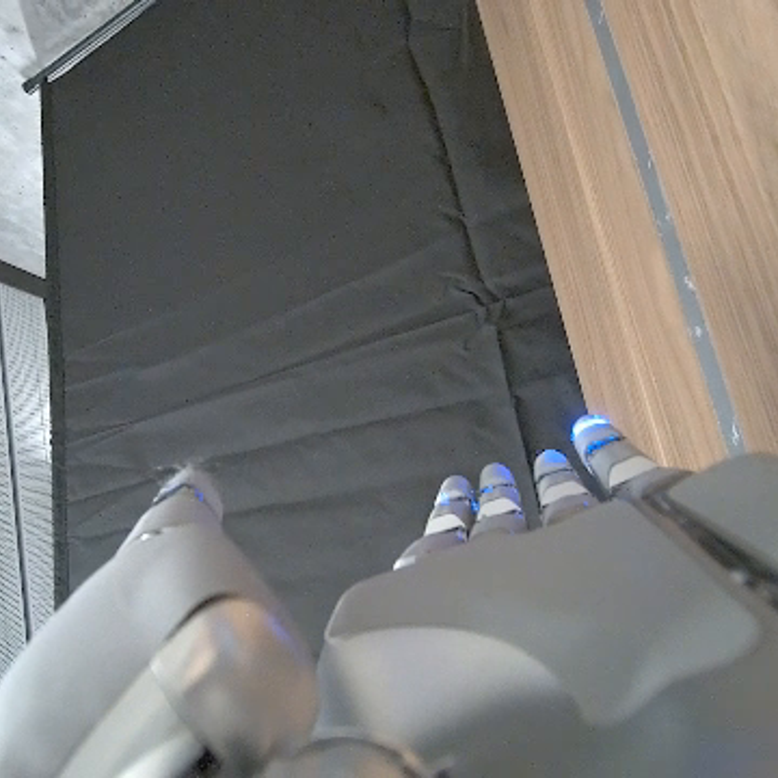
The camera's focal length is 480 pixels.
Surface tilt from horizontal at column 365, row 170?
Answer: roughly 81°
